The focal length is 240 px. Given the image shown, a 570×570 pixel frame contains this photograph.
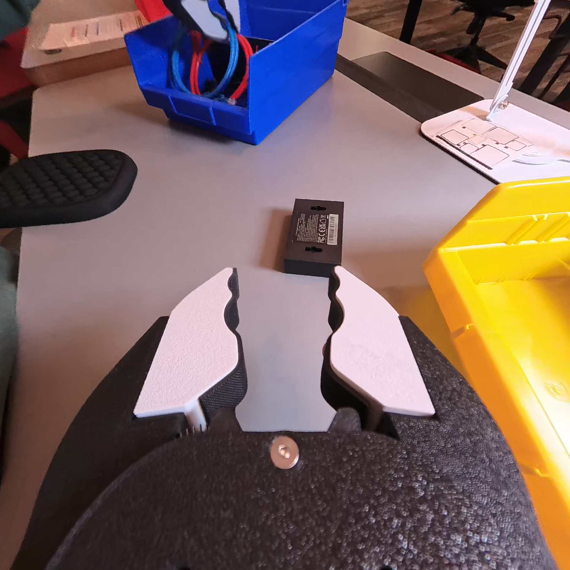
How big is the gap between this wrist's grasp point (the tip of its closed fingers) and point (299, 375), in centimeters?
9.4

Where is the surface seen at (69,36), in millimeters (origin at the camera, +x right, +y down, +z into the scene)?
(-513, -591, 570)

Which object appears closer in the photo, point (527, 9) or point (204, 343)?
point (204, 343)

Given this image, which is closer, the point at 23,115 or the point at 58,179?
the point at 58,179

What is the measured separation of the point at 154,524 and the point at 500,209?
0.215 meters

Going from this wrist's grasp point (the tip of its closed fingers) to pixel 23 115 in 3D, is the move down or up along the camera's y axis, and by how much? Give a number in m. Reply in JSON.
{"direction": "up", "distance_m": 0.480}

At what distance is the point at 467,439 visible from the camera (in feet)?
0.182

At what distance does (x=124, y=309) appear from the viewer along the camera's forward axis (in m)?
0.228

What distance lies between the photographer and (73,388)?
194 mm

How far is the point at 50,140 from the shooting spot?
1.288 feet

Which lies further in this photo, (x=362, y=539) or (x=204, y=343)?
(x=204, y=343)

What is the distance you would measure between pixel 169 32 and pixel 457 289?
52.3 cm

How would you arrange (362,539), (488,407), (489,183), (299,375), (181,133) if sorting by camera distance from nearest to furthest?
(362,539)
(488,407)
(299,375)
(489,183)
(181,133)

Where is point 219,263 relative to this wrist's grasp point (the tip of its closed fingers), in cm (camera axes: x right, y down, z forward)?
(-6.9, -1.4, 10.6)

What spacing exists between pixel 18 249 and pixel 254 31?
561 mm

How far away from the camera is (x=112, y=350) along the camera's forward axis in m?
0.209

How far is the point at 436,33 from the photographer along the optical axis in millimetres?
2564

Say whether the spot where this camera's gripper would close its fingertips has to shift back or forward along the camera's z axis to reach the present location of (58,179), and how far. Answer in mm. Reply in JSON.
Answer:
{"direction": "forward", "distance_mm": 160}

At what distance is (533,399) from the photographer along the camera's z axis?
0.421ft

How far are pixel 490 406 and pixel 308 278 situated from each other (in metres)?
0.157

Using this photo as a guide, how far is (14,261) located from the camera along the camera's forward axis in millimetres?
277

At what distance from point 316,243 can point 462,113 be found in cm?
35.5

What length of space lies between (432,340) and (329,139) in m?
0.309

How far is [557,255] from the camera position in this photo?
0.637 ft

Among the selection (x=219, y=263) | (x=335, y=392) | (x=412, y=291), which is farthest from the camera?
(x=219, y=263)

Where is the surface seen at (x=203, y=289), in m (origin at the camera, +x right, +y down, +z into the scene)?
(-0.037, 0.002, 0.107)

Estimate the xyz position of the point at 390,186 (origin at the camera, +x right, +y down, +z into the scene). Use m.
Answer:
(0.131, -0.122, 0.296)
